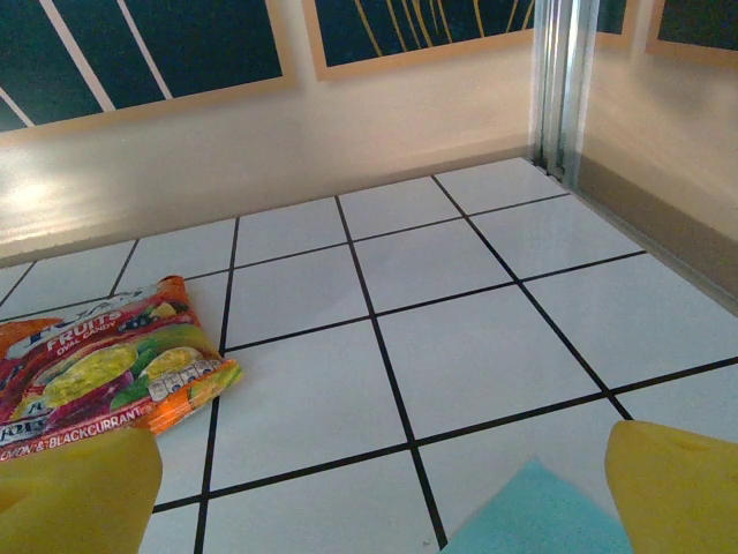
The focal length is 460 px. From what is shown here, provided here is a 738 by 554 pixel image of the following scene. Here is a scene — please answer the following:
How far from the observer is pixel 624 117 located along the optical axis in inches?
15.86

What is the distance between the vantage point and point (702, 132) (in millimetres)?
328

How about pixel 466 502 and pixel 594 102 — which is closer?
pixel 466 502

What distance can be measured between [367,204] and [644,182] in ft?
0.804

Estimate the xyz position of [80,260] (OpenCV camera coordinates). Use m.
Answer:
(-0.271, -0.020, 0.424)

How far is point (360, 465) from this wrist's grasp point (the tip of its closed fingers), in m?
0.130

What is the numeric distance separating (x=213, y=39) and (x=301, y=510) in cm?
39.1

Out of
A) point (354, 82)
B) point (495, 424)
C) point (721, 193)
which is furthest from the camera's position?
point (354, 82)

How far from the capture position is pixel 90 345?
26.3cm

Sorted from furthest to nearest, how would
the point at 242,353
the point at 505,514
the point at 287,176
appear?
1. the point at 287,176
2. the point at 242,353
3. the point at 505,514

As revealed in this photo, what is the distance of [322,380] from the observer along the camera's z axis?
260 mm

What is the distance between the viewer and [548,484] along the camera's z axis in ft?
0.631

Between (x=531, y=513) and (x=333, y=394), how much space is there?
0.370 ft

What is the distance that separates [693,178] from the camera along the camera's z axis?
34.1 cm

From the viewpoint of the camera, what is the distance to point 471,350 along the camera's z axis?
26.3 centimetres

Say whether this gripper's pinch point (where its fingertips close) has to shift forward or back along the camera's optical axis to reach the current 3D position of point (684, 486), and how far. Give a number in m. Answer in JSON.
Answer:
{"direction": "back", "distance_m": 0.023}

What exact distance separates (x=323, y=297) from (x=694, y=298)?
233 mm

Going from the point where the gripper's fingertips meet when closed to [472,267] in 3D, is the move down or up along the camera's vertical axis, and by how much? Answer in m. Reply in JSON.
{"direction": "up", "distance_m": 0.045}

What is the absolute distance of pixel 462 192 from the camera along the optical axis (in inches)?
16.85

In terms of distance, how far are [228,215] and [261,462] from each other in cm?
31.6

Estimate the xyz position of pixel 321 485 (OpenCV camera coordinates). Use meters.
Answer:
(-0.022, 0.093, 0.207)

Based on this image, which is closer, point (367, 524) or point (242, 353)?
point (367, 524)

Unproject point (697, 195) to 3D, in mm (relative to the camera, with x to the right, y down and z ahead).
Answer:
(248, -65, 340)

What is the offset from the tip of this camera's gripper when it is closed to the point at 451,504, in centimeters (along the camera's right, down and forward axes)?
(3.3, 5.9, 9.8)

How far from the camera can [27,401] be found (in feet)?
0.790

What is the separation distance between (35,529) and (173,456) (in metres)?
0.186

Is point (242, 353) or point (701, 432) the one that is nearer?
point (701, 432)
